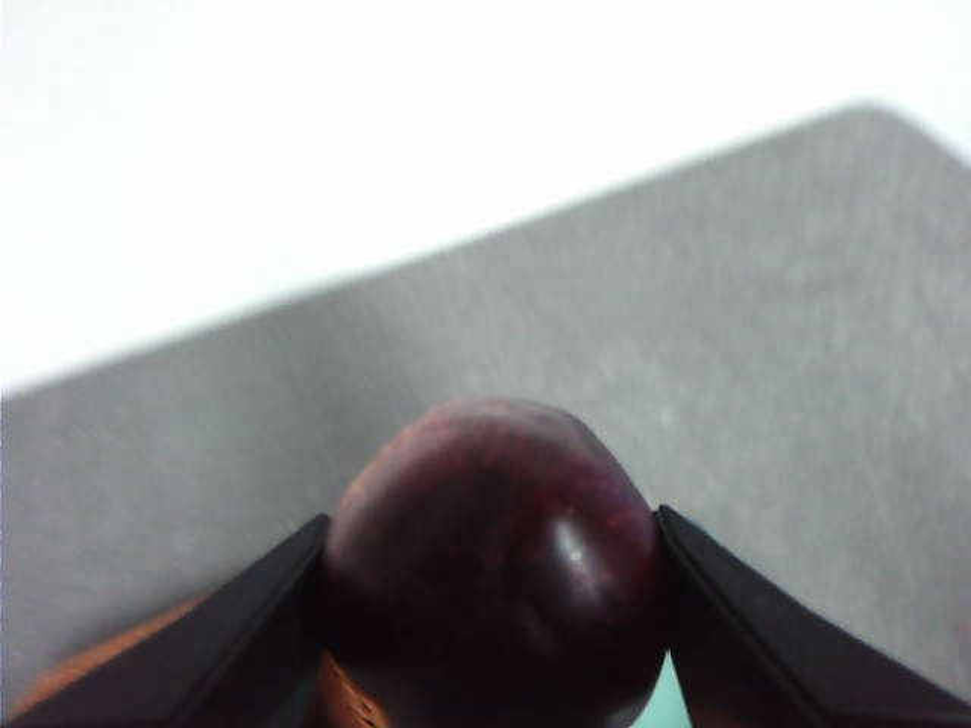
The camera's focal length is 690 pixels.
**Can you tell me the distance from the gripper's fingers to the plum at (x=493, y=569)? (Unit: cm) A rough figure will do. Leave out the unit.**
4

